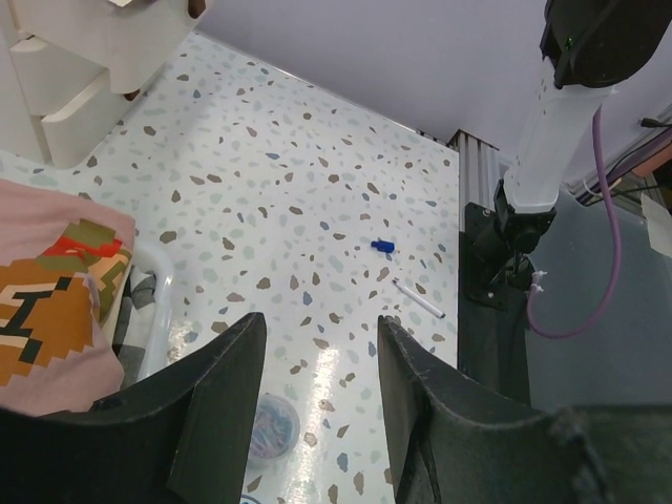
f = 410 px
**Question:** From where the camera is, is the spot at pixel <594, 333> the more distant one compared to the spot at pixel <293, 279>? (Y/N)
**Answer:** Y

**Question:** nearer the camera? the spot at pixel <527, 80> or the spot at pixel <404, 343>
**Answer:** That's the spot at pixel <404, 343>.

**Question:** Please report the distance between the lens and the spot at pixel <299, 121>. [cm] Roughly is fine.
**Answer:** That's 68 centimeters.

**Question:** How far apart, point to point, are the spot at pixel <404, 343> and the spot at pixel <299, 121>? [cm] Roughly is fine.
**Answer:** About 63 centimeters, straight-line.

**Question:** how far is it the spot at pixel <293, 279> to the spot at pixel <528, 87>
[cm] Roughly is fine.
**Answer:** Around 56 centimeters, point to point.

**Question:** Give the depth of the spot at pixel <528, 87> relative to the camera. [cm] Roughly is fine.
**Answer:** Depth: 74 centimeters.

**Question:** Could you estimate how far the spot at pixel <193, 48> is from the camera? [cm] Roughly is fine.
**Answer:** Depth: 68 centimeters.

